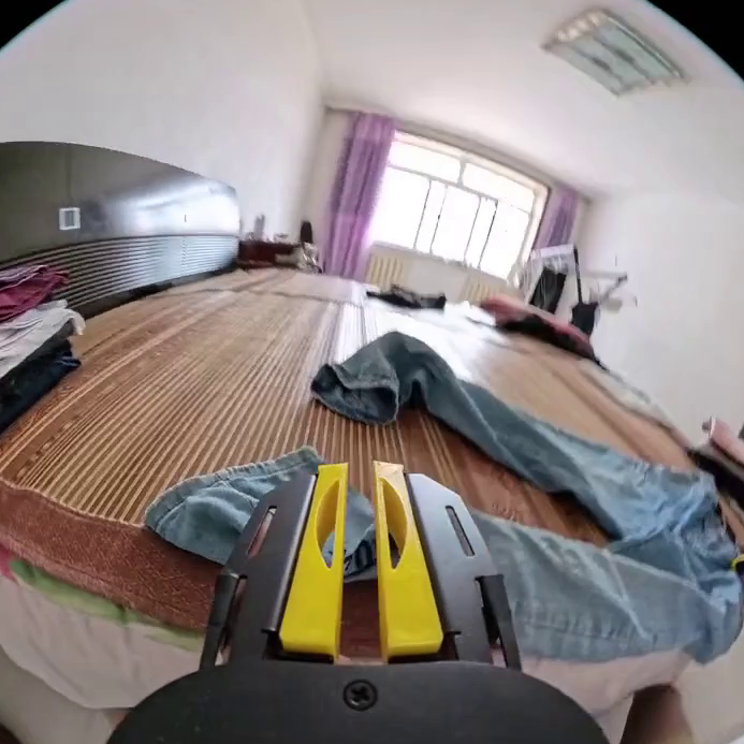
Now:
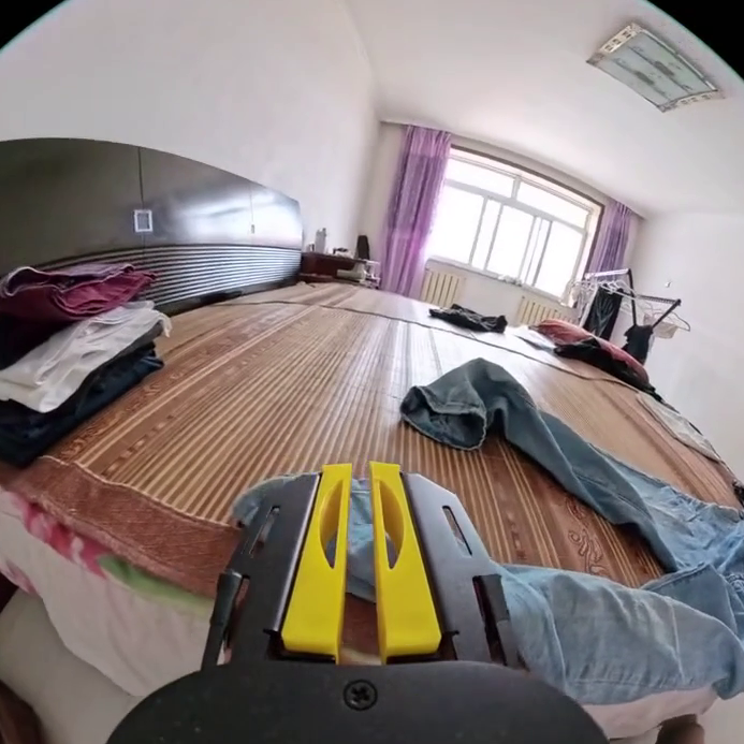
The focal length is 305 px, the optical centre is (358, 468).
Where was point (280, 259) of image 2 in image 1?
[216, 247]
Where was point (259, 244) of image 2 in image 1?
[193, 233]
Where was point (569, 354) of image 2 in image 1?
[510, 329]
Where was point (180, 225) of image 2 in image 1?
[111, 220]
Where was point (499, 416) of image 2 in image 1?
[418, 387]
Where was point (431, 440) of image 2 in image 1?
[342, 417]
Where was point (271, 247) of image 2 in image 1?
[206, 236]
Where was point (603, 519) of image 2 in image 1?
[536, 487]
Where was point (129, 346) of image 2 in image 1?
[39, 348]
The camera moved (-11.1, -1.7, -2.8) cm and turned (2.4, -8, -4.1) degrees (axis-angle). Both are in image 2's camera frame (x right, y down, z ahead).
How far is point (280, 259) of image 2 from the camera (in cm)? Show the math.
Same point in image 1: (216, 247)
Lens distortion: too large to triangulate
Estimated depth ≈ 275.4 cm
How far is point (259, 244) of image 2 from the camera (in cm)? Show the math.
Same point in image 1: (193, 233)
Lens distortion: too large to triangulate
Estimated depth ≈ 230.0 cm
